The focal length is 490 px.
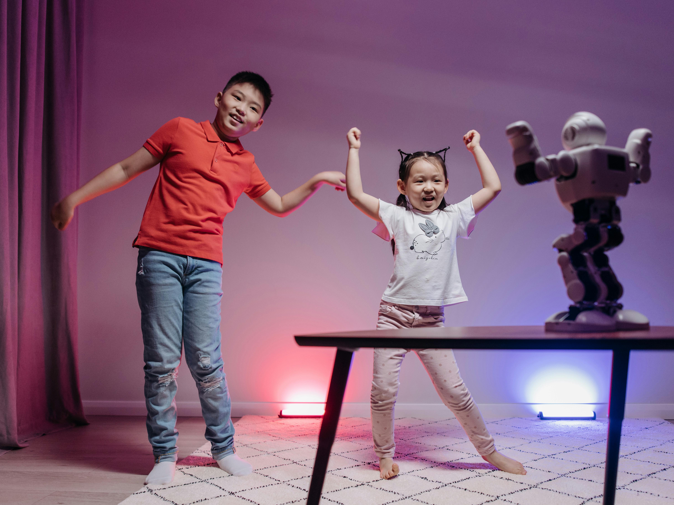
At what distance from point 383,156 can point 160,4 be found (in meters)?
1.29

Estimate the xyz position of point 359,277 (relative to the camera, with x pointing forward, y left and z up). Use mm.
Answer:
(2277, -105, -117)

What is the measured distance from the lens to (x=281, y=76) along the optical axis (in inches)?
92.3

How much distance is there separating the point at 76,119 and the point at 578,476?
234cm

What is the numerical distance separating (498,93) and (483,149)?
0.28 meters

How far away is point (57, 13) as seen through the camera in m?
2.05

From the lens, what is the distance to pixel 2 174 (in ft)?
5.29

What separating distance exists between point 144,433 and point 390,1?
2.20 meters

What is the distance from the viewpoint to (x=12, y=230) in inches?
68.1

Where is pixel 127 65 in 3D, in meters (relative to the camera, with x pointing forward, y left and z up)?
(2.32, 0.99, 0.89)

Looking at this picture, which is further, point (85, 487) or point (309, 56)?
point (309, 56)

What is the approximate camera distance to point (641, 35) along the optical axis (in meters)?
2.40

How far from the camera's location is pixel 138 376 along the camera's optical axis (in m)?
2.20

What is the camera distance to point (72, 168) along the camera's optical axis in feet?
7.01

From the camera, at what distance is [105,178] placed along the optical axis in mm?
1418

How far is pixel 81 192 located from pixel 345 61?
145 centimetres

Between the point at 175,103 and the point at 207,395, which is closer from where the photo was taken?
the point at 207,395

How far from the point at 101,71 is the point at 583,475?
8.23ft

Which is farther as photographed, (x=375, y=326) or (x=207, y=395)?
(x=375, y=326)

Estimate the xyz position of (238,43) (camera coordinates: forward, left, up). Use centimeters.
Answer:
(235, 47, 100)

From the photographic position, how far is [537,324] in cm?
230
